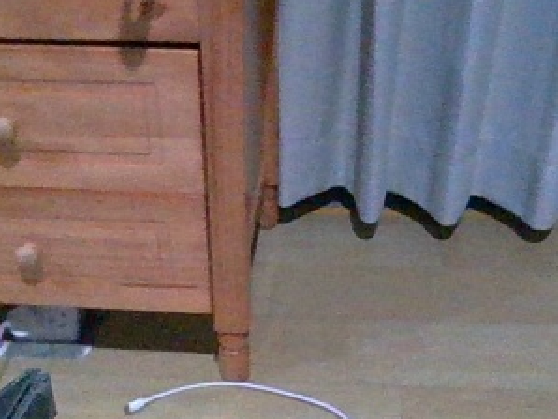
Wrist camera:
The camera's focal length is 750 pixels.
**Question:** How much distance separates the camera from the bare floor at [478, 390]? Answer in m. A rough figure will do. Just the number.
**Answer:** 0.87

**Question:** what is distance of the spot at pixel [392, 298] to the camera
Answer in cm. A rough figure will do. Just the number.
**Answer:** 102

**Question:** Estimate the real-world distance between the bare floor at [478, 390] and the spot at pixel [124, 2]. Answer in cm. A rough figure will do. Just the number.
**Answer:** 59

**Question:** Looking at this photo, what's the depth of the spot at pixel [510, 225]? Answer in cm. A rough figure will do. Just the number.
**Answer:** 116

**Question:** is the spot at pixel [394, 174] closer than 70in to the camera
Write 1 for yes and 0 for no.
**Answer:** 1

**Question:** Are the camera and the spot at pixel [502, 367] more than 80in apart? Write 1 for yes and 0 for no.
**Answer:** 0

